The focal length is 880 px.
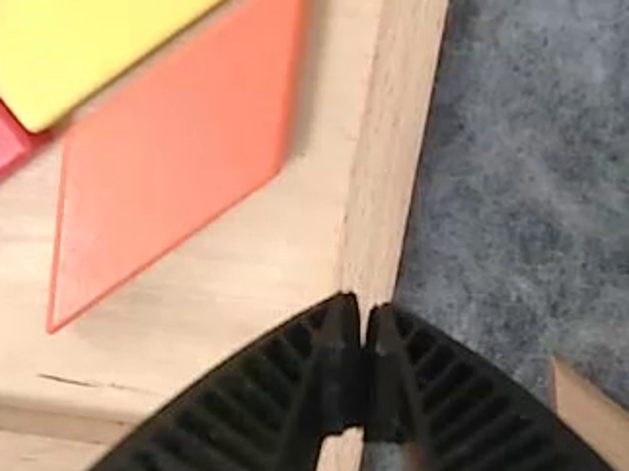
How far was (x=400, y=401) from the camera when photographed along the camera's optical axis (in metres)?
0.116

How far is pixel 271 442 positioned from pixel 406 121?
0.070m

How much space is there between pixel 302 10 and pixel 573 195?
59 mm

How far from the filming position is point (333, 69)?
0.504 feet

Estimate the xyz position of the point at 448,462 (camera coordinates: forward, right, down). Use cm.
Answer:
(9.8, 1.5, 2.5)

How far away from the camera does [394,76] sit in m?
0.153

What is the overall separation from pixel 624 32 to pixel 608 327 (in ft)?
0.181

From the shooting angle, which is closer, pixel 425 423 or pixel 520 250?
pixel 425 423

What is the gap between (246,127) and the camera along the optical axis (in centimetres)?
15.4

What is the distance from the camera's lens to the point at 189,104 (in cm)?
15.3

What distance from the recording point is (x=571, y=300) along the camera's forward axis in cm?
16.1

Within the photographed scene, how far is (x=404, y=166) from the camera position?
155 mm

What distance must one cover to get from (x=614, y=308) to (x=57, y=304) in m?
0.101

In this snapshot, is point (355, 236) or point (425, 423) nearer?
point (425, 423)

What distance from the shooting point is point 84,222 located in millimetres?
156

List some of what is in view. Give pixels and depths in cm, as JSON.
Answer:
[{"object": "wooden tray", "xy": [423, 12], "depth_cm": 14.9}]

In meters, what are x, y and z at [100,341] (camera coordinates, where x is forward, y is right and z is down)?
(0.168, -0.038, 0.019)

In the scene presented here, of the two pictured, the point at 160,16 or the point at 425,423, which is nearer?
the point at 425,423
